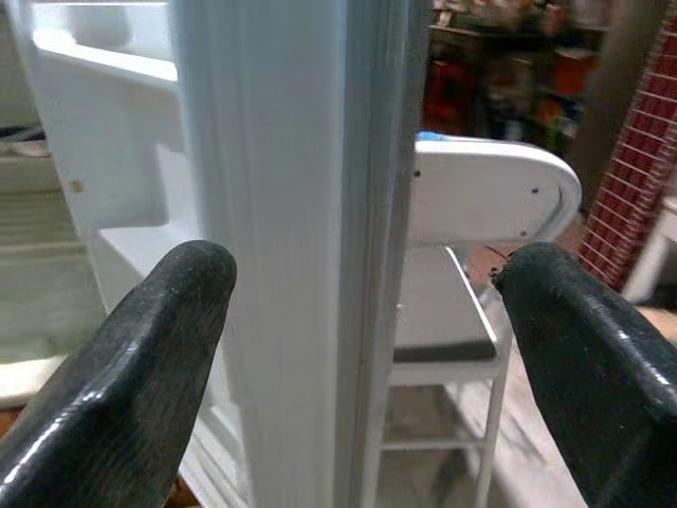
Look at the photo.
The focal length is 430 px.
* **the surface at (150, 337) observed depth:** 6 centimeters
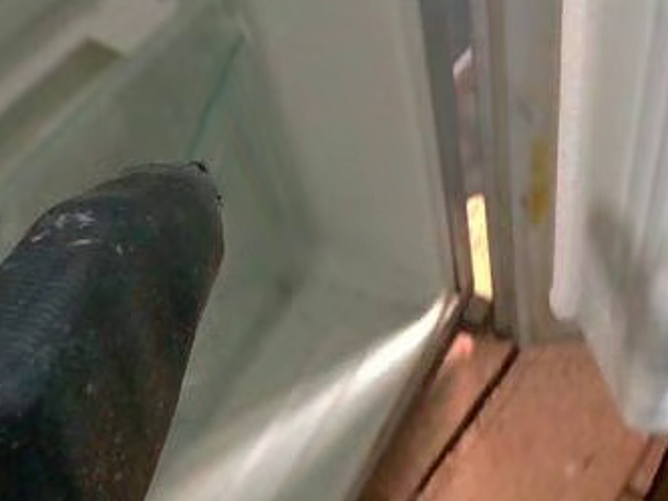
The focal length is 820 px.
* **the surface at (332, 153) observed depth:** 41 centimeters
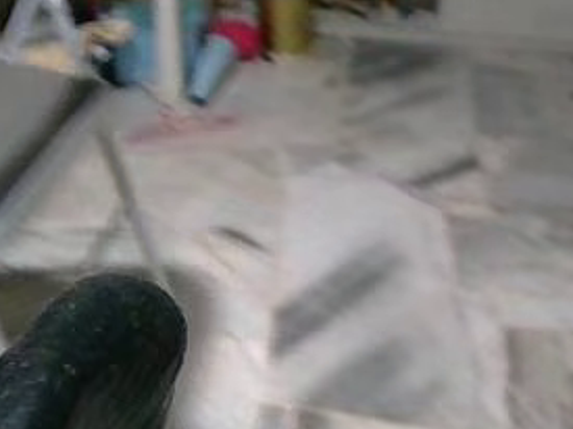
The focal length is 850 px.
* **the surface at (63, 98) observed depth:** 108 centimeters
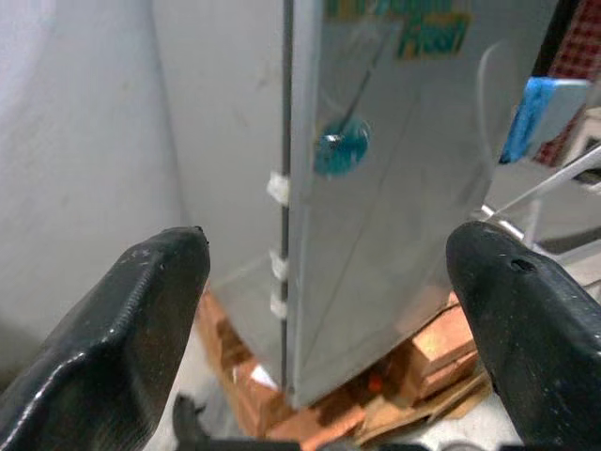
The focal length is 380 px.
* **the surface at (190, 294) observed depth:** 9 centimeters
